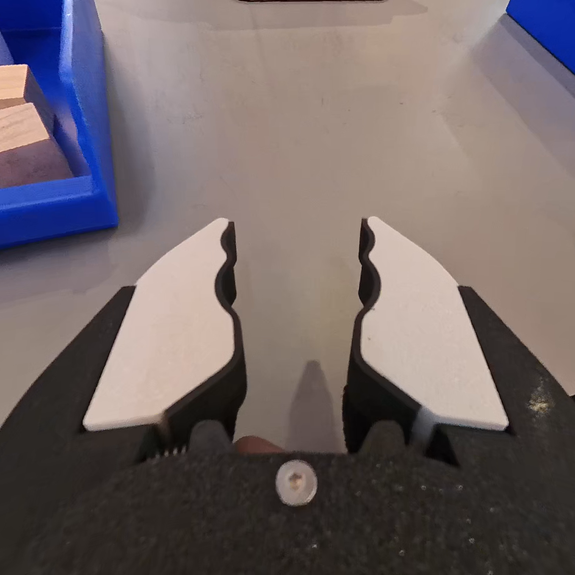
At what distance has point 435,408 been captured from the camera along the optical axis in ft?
0.213

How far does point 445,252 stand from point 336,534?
0.705ft

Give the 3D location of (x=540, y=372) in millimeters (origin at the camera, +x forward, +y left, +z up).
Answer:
(70, -51, -17)

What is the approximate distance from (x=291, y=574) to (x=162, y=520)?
0.018 meters

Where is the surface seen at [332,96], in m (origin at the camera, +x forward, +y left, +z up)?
(0.301, -0.042, 0.183)

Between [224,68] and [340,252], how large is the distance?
230mm

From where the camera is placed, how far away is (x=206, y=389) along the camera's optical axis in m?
0.070

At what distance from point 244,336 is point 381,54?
0.343 m

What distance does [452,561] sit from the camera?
46 mm

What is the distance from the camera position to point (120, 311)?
8.6cm

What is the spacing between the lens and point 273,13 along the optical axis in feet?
1.205

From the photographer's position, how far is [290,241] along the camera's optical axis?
225mm

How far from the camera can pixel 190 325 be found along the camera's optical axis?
8.2cm

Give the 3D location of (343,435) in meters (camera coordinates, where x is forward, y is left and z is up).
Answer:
(0.176, -0.028, -0.070)

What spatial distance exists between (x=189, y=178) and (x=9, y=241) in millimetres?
111

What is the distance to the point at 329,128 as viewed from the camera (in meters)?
0.279

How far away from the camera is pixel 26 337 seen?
188mm
